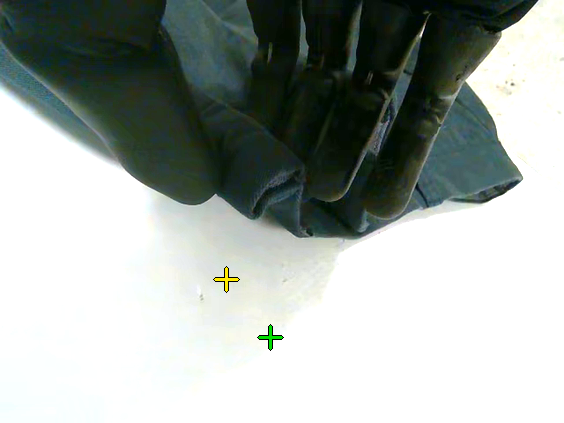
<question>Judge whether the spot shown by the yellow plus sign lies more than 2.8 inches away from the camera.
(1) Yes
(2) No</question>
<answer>1</answer>
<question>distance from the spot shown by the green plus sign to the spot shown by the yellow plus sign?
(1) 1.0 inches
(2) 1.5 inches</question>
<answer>1</answer>
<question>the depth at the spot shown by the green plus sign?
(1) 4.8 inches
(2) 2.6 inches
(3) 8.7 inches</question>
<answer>1</answer>
